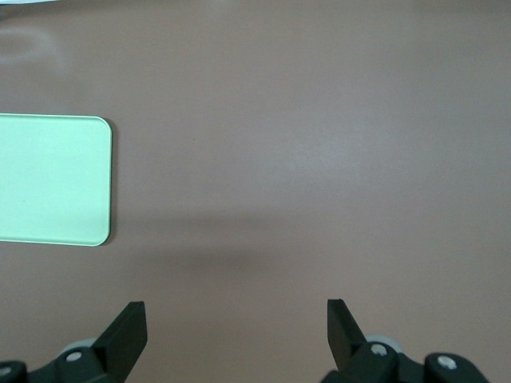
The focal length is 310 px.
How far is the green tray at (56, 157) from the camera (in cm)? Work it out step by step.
Physical size ≈ 26.4 cm
Edge pixels: (53, 243), (56, 116)
Size in the image = √((56 − 53)² + (243 − 116)²) = 127 px
Depth = focal length × physical size / size in the image = 310 × 26.4 / 127 = 64.4 cm
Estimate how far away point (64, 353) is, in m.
0.104
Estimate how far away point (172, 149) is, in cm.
62.1
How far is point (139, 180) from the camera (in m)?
0.628
